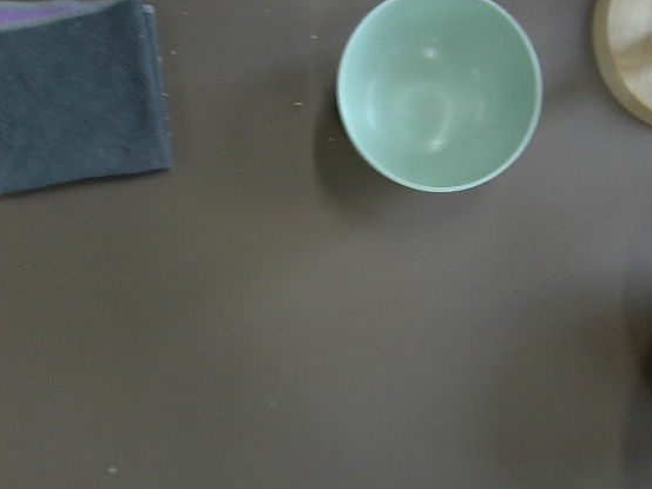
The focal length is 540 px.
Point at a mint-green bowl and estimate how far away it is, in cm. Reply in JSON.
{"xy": [404, 152], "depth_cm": 39.8}
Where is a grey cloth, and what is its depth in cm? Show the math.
Position in the image: (67, 88)
Endpoints: (45, 1), (73, 181)
Apparent size = √((73 - 45)² + (181 - 1)²) = 182 px
Physical size ≈ 12.8 cm
Depth = focal length × physical size / apparent size = 540 × 12.8 / 182 = 38.0 cm
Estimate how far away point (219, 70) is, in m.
0.39
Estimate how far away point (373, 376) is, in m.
0.40
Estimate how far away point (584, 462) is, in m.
0.41
